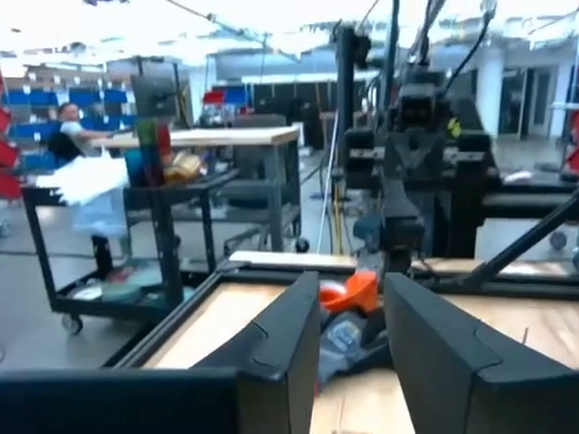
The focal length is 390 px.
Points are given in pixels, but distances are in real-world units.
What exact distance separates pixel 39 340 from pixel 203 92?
3305mm

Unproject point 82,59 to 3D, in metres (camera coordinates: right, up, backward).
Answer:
(-2.365, 1.806, -4.650)

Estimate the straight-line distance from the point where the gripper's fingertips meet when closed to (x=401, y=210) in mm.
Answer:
466

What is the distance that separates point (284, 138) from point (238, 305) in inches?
78.98

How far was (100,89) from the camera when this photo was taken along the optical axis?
170.33 inches

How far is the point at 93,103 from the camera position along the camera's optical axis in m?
4.28

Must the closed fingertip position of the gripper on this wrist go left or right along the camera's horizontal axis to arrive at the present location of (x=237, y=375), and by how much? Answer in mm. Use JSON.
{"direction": "left", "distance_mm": 23}

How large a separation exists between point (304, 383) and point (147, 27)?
5.17 metres

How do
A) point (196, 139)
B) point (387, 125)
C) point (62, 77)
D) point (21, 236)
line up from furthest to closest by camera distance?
point (62, 77)
point (21, 236)
point (196, 139)
point (387, 125)

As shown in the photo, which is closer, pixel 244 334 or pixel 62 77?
pixel 244 334

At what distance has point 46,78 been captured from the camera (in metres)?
4.24

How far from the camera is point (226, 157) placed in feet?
8.70

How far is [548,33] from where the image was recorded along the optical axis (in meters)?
3.69

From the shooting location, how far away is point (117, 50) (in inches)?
181.63

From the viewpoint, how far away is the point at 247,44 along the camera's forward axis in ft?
14.68

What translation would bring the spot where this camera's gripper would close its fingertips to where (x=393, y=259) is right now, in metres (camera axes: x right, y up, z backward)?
(0.138, -0.044, -0.466)

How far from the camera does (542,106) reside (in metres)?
3.81

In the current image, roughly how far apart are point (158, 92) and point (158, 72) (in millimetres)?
396

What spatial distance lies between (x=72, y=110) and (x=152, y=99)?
75.6cm

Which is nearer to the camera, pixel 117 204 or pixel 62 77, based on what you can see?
pixel 117 204

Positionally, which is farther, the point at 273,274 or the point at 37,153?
the point at 37,153

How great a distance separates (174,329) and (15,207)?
4406 millimetres

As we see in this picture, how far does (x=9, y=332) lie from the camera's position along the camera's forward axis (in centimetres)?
226.1

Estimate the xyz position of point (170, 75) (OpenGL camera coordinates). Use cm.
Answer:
(-130.9, 157.1, -443.8)

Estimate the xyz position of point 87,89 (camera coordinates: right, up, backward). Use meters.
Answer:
(-2.134, 1.349, -4.293)

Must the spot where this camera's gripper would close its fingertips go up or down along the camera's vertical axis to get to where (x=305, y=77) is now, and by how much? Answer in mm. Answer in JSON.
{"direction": "up", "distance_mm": 1587}

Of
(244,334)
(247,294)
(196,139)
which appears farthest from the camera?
(196,139)
